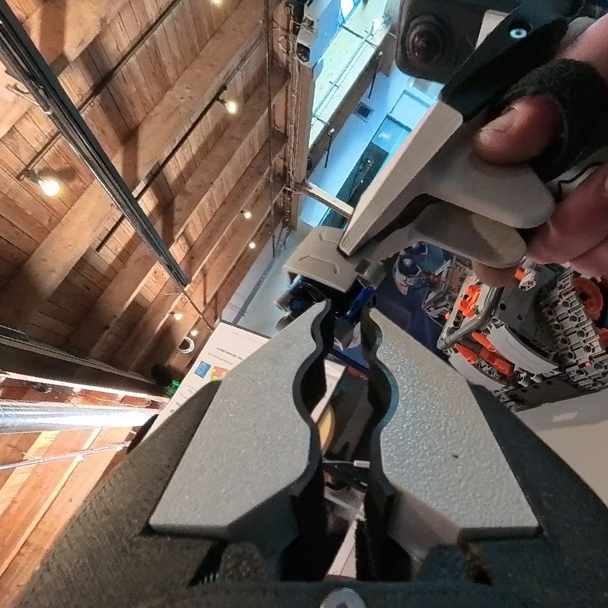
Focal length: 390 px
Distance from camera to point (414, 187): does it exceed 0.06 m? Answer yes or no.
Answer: Yes
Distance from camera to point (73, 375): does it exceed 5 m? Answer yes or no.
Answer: No
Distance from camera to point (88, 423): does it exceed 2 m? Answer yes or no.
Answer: Yes
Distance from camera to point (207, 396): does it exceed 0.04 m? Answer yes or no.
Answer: Yes
